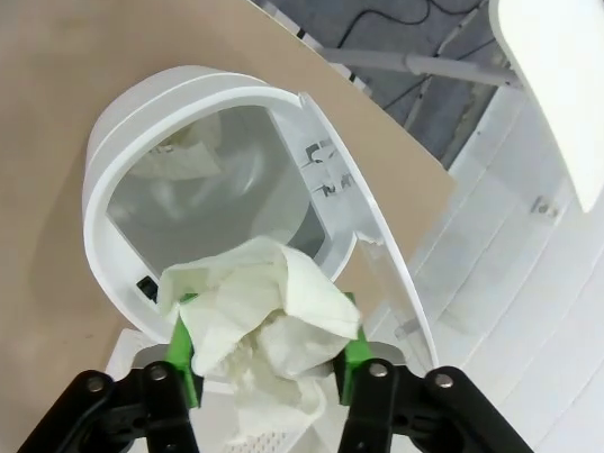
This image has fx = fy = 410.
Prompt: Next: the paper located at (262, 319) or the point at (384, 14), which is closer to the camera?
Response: paper located at (262, 319)

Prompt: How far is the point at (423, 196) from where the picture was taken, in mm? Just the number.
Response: 441

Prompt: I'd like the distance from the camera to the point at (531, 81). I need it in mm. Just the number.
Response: 459

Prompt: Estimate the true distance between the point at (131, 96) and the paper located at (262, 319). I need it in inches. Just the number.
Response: 7.2

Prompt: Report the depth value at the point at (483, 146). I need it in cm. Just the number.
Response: 163.9

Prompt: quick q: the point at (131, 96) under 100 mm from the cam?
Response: no

